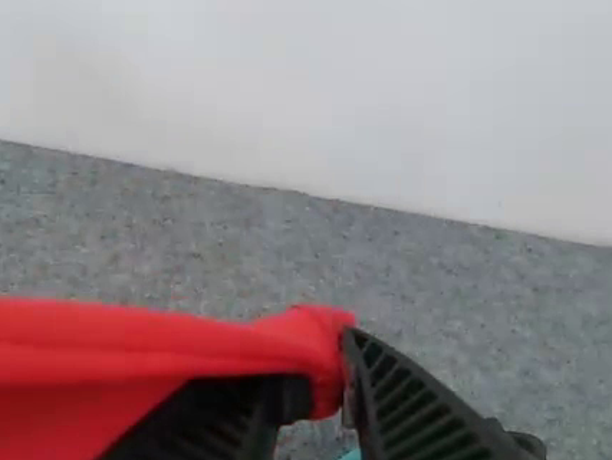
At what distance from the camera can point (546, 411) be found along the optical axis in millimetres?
457

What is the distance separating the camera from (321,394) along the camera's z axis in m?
0.128

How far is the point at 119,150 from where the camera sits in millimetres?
561

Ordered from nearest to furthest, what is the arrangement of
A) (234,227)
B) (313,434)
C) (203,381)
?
1. (203,381)
2. (313,434)
3. (234,227)

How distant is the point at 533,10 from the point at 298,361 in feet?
1.444

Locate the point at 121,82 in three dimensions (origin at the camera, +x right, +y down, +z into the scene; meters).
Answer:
(-0.144, -0.115, 0.519)

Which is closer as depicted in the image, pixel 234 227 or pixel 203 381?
pixel 203 381

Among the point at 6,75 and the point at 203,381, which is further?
the point at 6,75

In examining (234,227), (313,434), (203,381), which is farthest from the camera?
(234,227)

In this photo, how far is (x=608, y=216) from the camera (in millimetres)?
634

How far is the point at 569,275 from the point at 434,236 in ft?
0.408

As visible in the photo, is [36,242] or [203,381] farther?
[36,242]

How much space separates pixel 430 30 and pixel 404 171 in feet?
0.456

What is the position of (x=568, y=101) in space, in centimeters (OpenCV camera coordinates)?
(22.3, -10.9, 54.2)

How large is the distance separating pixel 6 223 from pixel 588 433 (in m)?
0.438

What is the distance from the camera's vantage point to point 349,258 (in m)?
0.524

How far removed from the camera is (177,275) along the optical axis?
1.576 ft

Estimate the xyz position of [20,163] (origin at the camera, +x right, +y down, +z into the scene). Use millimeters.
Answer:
(-223, -53, 529)

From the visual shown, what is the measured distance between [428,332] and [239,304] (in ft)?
0.467

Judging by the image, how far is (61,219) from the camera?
1.629 ft

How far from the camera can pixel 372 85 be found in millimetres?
526

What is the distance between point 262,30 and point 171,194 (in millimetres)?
150

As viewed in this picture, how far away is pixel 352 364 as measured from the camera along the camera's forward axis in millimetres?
120
